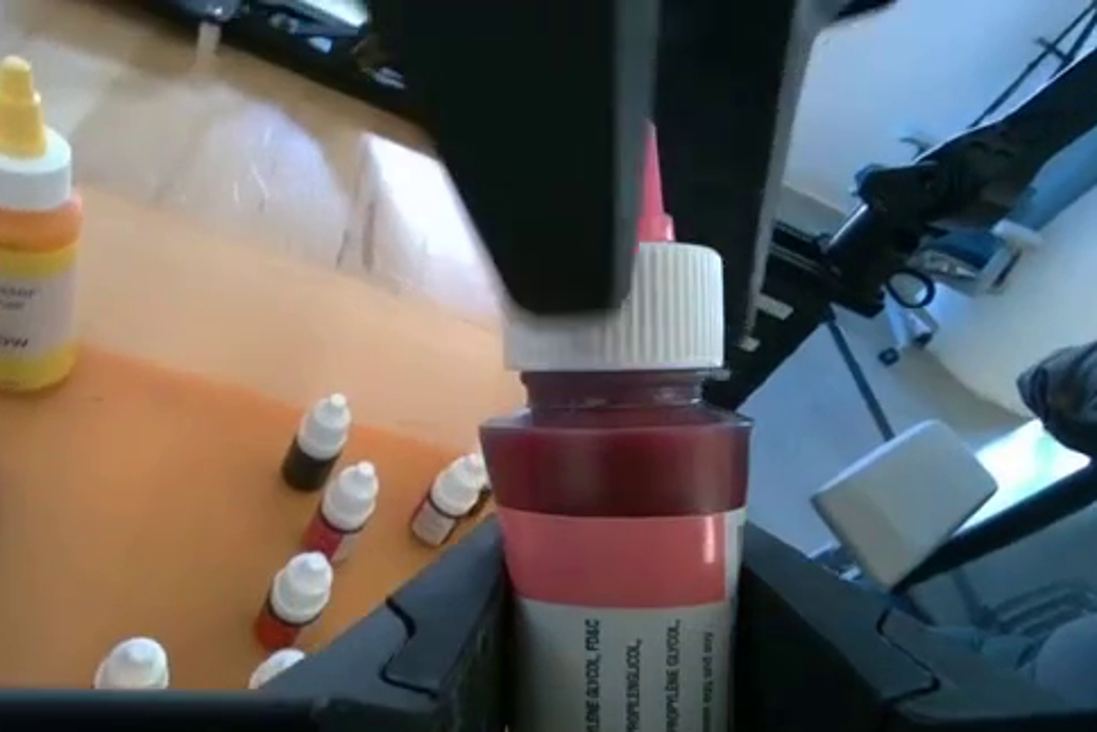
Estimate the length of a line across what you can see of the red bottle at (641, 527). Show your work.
Actual size ~ 2.8 cm
Endpoints: (502, 525), (740, 530)
Size in the image = sqrt((740 - 502)**2 + (530 - 525)**2) = 238 px
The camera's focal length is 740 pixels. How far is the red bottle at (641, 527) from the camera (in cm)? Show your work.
Depth = focal length * actual size / size in the image = 740 * 2.8 / 238 = 8.7 cm
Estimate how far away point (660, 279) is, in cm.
8.3
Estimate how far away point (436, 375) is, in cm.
36.9
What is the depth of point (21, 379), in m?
0.26
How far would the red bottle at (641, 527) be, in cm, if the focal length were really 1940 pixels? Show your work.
Depth = focal length * actual size / size in the image = 1940 * 2.8 / 238 = 22.8 cm
